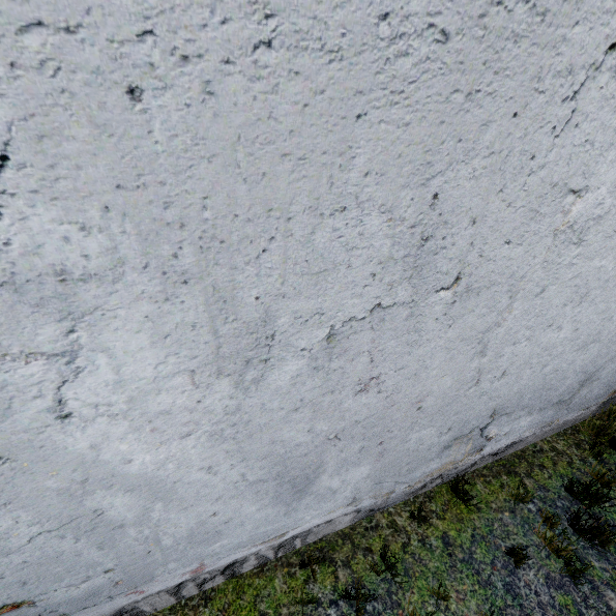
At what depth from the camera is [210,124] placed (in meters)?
1.20

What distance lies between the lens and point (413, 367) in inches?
105

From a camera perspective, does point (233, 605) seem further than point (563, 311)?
Yes

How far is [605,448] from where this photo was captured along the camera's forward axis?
5.30 m

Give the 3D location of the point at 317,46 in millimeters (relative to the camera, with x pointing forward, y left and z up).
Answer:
(1190, -32, 931)

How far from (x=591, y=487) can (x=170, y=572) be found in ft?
17.5

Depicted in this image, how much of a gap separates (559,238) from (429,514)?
3794 millimetres

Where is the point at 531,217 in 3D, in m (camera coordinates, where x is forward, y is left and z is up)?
(2.17, -1.45, 0.58)

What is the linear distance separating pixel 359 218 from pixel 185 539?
303cm

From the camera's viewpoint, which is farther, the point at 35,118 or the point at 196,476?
the point at 196,476

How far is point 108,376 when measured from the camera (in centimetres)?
162

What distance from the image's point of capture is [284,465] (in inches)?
109

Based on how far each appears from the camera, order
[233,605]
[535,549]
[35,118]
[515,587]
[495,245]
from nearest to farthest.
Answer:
1. [35,118]
2. [495,245]
3. [233,605]
4. [515,587]
5. [535,549]

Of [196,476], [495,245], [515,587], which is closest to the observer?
[495,245]

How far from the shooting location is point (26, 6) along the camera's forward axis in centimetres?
88

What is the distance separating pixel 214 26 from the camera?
105 cm

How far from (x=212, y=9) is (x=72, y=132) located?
1.91ft

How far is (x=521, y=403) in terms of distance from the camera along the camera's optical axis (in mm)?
4069

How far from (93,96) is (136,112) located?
120 mm

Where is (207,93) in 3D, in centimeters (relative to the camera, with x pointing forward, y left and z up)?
(114, 35, 74)

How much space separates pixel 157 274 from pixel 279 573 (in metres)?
4.01

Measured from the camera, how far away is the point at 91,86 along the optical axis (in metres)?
1.02
